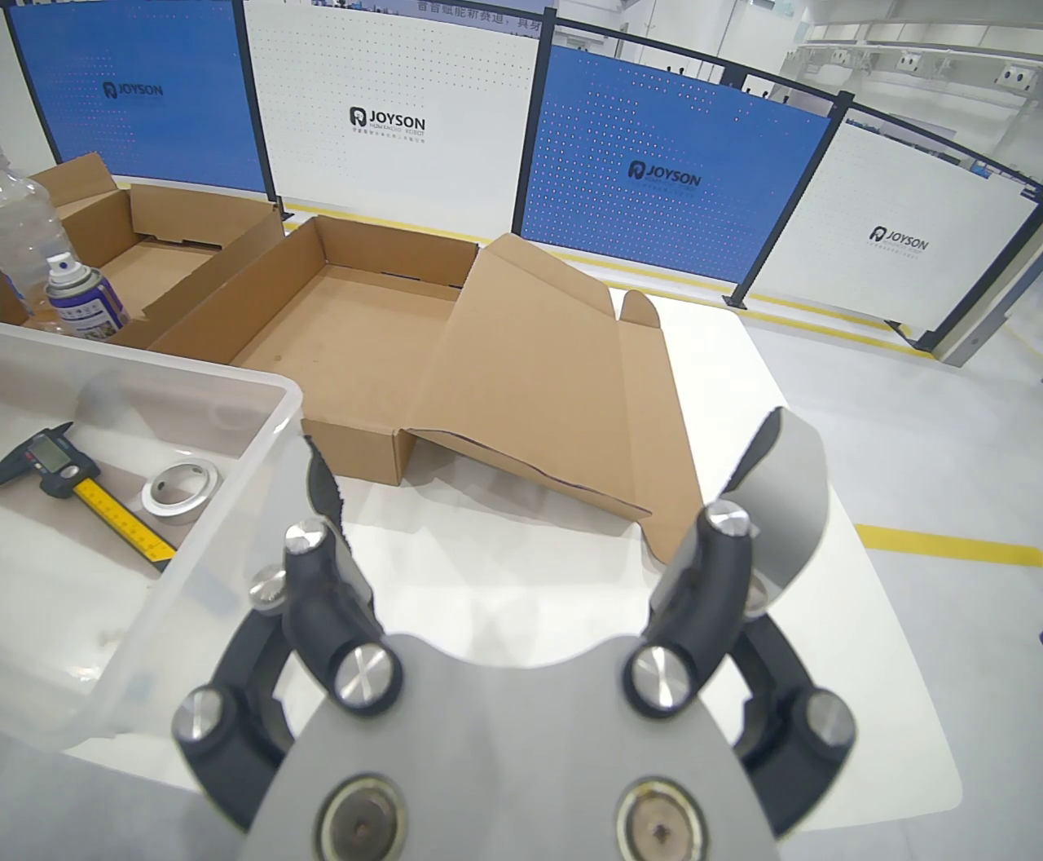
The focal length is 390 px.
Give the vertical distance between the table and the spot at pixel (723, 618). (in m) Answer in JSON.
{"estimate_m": 0.216}
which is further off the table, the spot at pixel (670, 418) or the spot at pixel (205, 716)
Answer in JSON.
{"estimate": "spot at pixel (205, 716)"}
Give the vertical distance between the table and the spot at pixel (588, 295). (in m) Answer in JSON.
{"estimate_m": 0.020}
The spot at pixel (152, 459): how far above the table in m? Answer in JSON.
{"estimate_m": 0.000}
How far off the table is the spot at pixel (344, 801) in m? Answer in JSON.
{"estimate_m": 0.214}
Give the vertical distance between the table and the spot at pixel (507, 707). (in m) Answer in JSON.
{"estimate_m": 0.214}
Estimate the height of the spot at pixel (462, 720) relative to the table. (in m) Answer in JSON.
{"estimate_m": 0.213}
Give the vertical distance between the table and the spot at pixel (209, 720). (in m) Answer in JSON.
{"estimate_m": 0.199}
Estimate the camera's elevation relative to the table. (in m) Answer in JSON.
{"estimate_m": 0.283}
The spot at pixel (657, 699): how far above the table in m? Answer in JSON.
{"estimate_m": 0.220}
